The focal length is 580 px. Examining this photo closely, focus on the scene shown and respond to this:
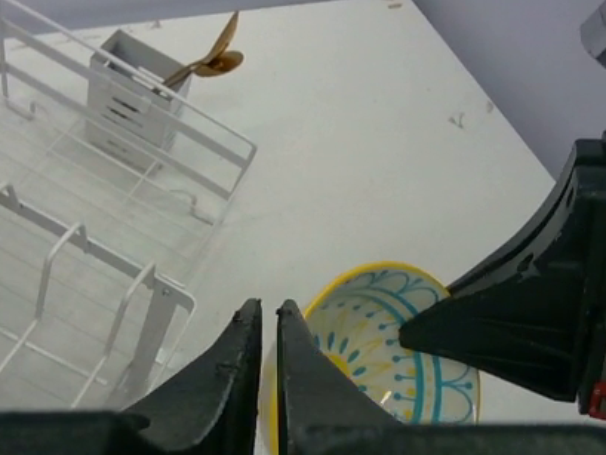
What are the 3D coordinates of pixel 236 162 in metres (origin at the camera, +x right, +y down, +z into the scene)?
(-0.062, -0.060, 0.540)

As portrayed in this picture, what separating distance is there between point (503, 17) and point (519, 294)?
753 mm

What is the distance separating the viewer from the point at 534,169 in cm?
84.1

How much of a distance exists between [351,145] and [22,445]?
0.714 m

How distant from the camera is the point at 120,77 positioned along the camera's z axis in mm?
513

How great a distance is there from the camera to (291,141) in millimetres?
701

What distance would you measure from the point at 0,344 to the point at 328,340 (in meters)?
0.330

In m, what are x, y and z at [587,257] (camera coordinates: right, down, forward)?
(0.107, 0.011, 0.216)

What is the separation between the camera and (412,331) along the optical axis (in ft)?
0.911

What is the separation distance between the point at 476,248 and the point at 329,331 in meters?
0.490

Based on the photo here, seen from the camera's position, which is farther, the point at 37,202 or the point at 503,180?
the point at 503,180

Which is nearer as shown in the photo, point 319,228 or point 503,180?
point 319,228

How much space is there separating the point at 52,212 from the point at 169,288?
1.000 ft

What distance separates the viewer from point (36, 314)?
47.8cm

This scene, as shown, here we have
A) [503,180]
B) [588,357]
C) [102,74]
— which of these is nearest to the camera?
[588,357]

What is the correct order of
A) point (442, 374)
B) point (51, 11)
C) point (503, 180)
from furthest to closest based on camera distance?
point (503, 180) > point (51, 11) > point (442, 374)

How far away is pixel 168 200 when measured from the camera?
0.597 metres

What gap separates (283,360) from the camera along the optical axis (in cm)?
10.1

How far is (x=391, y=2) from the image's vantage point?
93.4 cm

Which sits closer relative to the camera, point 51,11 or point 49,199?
point 49,199

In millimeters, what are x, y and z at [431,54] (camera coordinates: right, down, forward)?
(199, -267, 898)

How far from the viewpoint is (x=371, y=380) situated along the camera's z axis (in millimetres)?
291

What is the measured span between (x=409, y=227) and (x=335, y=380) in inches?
24.33
